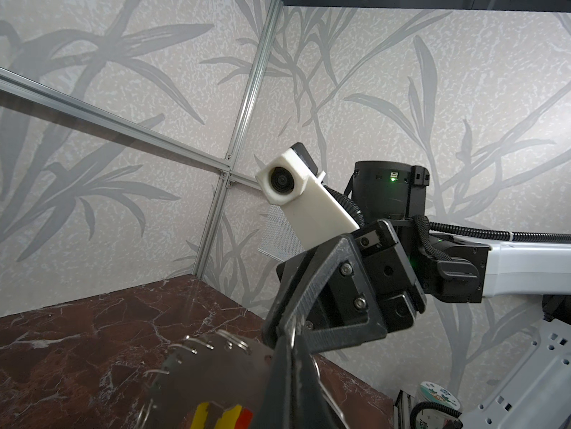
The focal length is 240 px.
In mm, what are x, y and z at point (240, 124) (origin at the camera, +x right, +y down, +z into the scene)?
(-158, -299, 857)

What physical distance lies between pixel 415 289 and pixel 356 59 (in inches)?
30.04

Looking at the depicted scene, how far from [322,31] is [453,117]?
480mm

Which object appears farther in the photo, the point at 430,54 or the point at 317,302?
the point at 430,54

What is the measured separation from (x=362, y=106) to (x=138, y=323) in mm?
791

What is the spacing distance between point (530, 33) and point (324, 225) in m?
0.791

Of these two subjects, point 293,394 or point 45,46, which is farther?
point 45,46

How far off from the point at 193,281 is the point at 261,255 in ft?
0.778

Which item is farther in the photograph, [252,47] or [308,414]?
[252,47]

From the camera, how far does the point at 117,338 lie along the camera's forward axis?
1.609 ft

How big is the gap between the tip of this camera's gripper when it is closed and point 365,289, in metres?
0.081

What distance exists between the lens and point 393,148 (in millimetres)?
674

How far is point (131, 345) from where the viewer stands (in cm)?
48.7

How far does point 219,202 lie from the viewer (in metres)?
0.881

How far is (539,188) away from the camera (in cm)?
54.1

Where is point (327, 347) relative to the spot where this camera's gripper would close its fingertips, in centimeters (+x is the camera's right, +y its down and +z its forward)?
(2.0, 1.4, 3.0)

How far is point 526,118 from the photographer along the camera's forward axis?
1.826 feet

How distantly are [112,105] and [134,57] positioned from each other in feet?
0.366

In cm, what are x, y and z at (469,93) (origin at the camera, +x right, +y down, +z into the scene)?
(47.4, -29.2, 60.6)

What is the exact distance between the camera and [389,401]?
0.582 m

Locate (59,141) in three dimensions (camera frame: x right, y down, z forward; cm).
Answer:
(-43.2, -13.1, 47.0)

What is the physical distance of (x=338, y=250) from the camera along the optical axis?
0.508 ft

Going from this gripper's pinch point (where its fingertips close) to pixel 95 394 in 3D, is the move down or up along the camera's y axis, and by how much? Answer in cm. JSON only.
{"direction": "down", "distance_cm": 20.8}

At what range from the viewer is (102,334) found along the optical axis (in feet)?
1.604

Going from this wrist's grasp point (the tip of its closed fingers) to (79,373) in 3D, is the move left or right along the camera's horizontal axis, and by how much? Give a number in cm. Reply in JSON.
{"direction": "left", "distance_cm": 33.7}

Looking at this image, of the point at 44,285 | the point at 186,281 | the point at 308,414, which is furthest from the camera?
the point at 186,281

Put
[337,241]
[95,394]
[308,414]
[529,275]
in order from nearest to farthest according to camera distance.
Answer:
1. [308,414]
2. [337,241]
3. [529,275]
4. [95,394]
